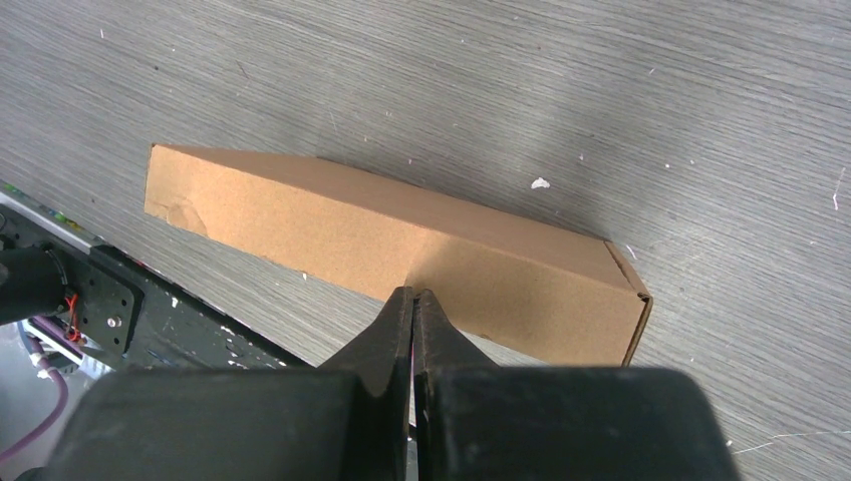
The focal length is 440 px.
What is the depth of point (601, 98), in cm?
24.0
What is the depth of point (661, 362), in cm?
25.2
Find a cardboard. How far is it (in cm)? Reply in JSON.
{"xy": [536, 286], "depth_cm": 13.6}
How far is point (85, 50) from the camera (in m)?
0.355
